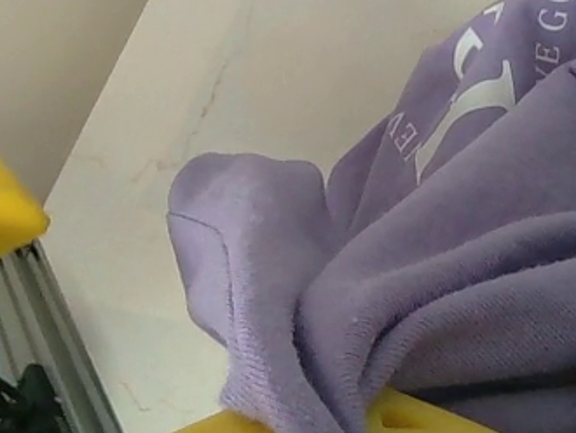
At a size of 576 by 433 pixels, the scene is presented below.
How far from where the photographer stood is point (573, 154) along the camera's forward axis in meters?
0.156

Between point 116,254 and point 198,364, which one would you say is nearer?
point 198,364

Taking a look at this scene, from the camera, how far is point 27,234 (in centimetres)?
17.9

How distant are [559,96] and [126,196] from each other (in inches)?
16.49

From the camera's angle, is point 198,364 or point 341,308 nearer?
point 341,308

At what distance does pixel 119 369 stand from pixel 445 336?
0.399m

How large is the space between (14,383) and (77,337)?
97 millimetres

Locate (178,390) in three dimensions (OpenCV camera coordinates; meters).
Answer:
(-0.062, 0.100, 0.408)

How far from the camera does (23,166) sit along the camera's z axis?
2.326 feet

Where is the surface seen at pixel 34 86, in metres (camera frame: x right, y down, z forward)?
(-0.249, -0.129, 0.684)

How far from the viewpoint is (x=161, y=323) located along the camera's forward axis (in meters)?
0.444

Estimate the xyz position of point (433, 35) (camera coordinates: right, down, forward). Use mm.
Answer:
(72, -90, 332)

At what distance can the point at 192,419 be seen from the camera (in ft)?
1.277

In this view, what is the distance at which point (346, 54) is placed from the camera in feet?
1.252

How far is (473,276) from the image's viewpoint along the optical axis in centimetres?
10.7

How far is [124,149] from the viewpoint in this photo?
56.9cm

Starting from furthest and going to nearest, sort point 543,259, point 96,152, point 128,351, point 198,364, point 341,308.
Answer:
point 96,152 > point 128,351 > point 198,364 > point 543,259 > point 341,308

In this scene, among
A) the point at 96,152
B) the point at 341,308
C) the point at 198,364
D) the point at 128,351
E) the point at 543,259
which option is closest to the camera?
the point at 341,308

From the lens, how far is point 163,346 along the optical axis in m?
0.436

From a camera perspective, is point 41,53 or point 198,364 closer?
point 198,364

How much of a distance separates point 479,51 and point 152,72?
40.1 centimetres

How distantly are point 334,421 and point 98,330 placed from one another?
460 mm

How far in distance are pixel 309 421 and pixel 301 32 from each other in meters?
0.376
